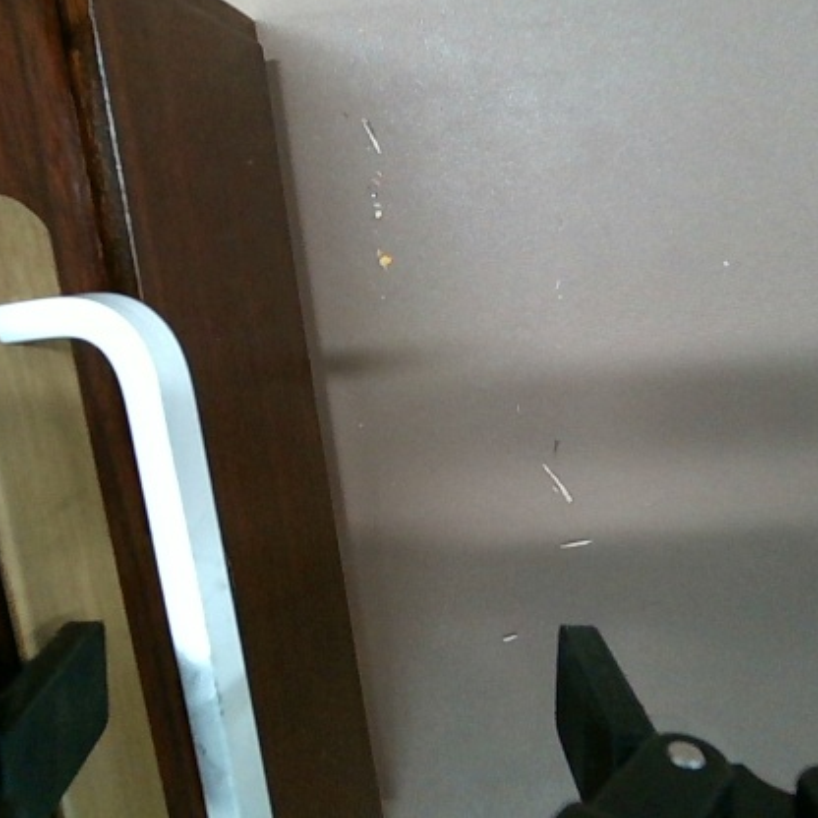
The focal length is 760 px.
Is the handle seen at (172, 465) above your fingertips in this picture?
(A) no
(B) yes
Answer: (B)
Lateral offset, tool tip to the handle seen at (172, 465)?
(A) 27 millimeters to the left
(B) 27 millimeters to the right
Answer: (A)
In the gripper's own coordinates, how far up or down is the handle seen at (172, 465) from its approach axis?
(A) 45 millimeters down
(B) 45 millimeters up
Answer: (B)
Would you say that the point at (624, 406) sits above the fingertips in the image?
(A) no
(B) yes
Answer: (B)
